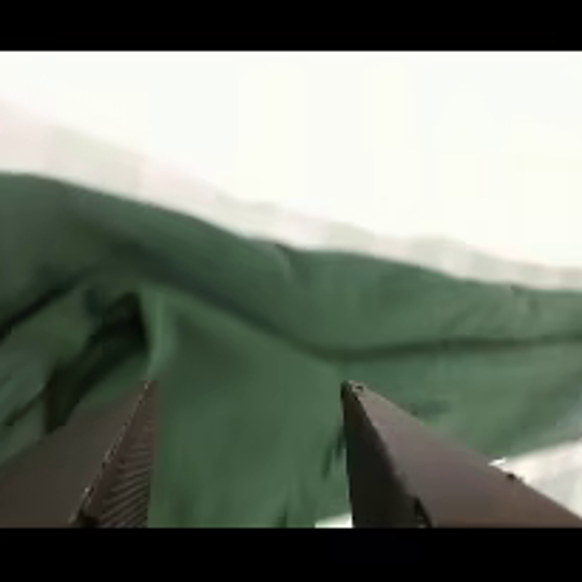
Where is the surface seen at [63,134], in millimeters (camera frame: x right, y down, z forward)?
(-79, -54, 234)

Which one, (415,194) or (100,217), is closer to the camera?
(100,217)

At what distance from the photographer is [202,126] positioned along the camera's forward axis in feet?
0.901

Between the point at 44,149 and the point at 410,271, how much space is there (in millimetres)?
223

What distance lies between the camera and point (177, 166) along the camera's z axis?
0.892 ft

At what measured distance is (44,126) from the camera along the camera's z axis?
22.8 centimetres

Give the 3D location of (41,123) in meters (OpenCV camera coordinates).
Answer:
(-0.084, -0.056, 0.227)

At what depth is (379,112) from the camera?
1.139ft

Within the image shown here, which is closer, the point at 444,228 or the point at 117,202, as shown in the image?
the point at 117,202

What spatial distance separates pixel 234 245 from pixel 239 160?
0.037 meters

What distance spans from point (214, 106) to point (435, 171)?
168 millimetres

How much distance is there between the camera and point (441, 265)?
0.430 meters

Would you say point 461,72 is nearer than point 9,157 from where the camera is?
No

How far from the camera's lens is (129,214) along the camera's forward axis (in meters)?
0.256

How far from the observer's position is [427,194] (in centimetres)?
39.9

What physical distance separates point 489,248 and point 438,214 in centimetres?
7.5

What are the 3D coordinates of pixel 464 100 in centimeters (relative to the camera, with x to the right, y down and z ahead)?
(9.9, -10.9, 39.7)

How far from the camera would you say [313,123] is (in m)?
0.318

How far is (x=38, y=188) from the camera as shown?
0.755ft

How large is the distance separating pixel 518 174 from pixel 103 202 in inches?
12.36

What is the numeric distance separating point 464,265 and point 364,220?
115mm
